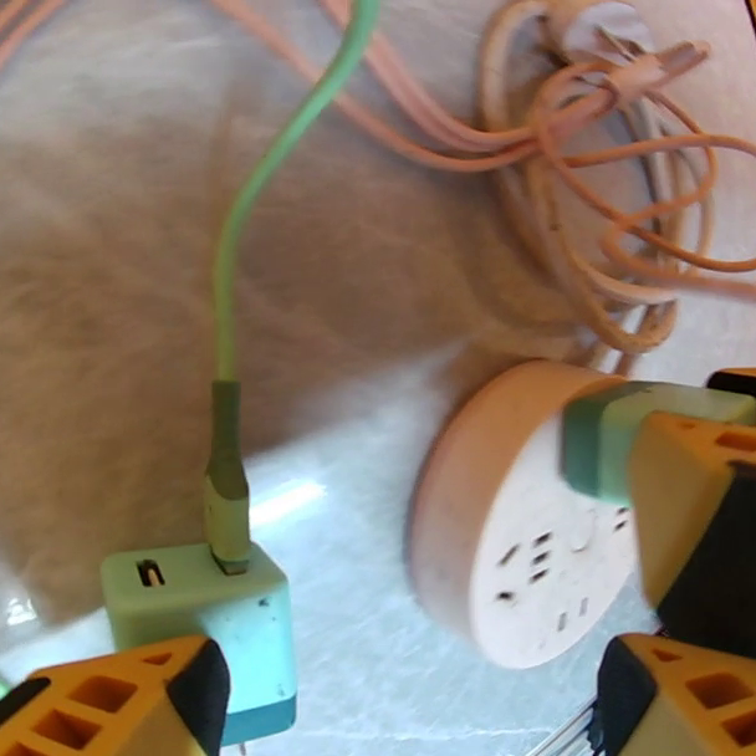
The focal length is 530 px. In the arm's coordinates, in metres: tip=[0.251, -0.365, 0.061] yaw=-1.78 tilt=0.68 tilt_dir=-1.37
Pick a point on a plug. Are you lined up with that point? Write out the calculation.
Plug: pixel (163, 594)
Going straight down, the gripper lands at: (295, 551)
Gap right in the picture ≈ -0.039 m
Gap up in the picture ≈ 0.011 m (as if seen from straight overhead; perspective puts the point's pixel below the landing spot)
Picture right, in the arm's axes = (cos(yaw), sin(yaw)) = (cos(-1.78), sin(-1.78)) = (-0.208, -0.978)
Picture up, in the arm's axes = (-sin(yaw), cos(yaw)) = (0.978, -0.208)
Move = gap right * picture right + gap up * picture up = -0.039 * (-0.208, -0.978) + 0.011 * (0.978, -0.208) = (0.019, 0.036) m
New position = tip + move = (0.251, -0.365) + (0.019, 0.036) = (0.270, -0.329) m
Distance to move = sqrt(0.019^2 + 0.036^2) = 0.041 m
Lined up (within 0.02 m)? 0.041 >= 0.02, so no
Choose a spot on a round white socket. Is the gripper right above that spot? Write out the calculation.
Round white socket: pixel (519, 560)
Going straight down, the gripper lands at: (295, 551)
Gap right in the picture ≈ 0.054 m
Gap up in the picture ≈ -0.008 m
Picture right, in the arm's axes = (cos(yaw), sin(yaw)) = (cos(-1.78), sin(-1.78)) = (-0.208, -0.978)
Picture up, in the arm's axes = (-sin(yaw), cos(yaw)) = (0.978, -0.208)
Move = gap right * picture right + gap up * picture up = 0.054 * (-0.208, -0.978) + (-0.008) * (0.978, -0.208) = (-0.019, -0.051) m
New position = tip + move = (0.251, -0.365) + (-0.019, -0.051) = (0.232, -0.416) m
Distance to move = sqrt((-0.019)^2 + (-0.051)^2) = 0.054 m
Lined up (within 0.02 m)? 0.054 >= 0.02, so no
